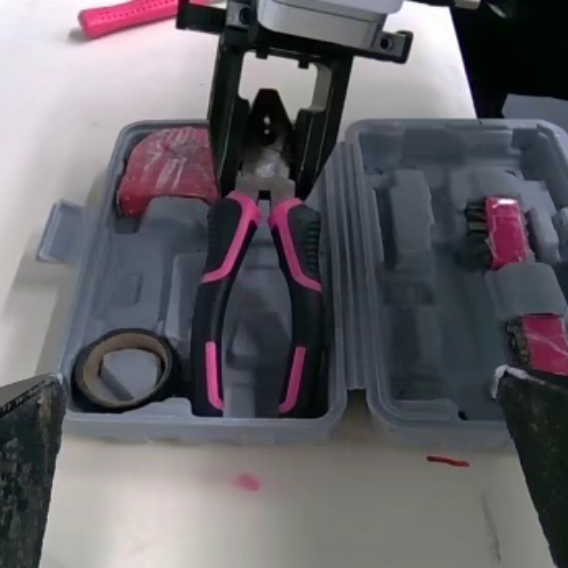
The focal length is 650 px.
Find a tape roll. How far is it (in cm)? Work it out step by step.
Pixel: (87, 370)
Edges: (73, 371), (178, 371)
Span in pixels = 178 - 73 = 105 px
Physical span ≈ 4.3 cm
Depth = focal length · physical span / span in pixels = 650 · 4.3 / 105 = 26.6 cm
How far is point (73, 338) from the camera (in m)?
0.276
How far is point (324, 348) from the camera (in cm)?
26.3
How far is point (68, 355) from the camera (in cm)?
27.0
